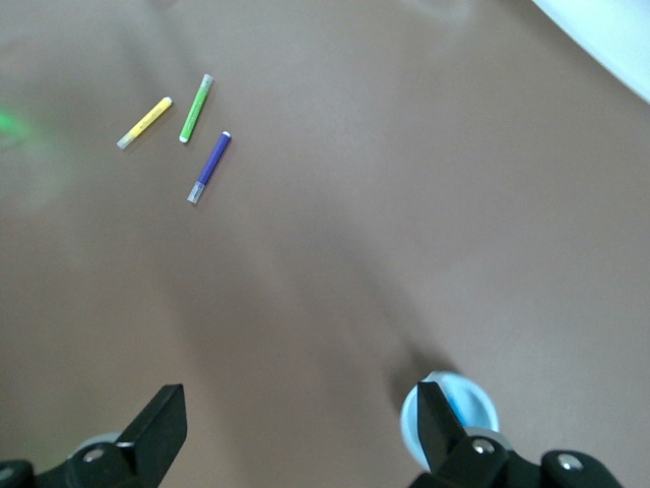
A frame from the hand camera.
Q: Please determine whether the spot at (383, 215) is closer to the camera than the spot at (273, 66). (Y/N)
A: Y
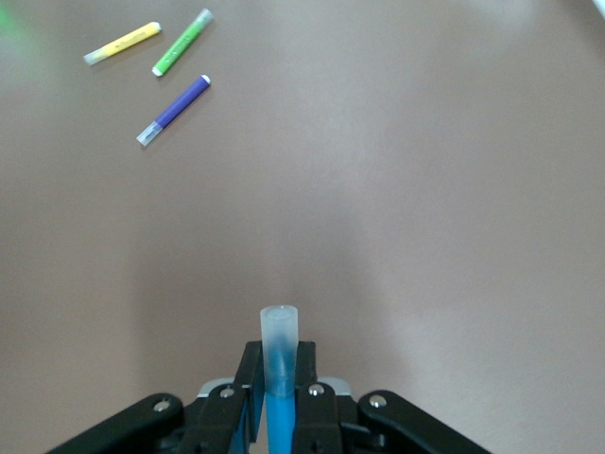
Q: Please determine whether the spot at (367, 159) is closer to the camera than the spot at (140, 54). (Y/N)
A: Y
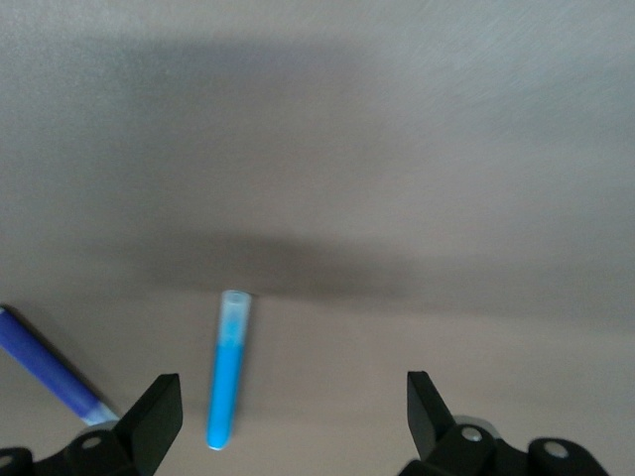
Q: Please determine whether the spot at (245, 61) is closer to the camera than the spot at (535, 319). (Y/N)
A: Y
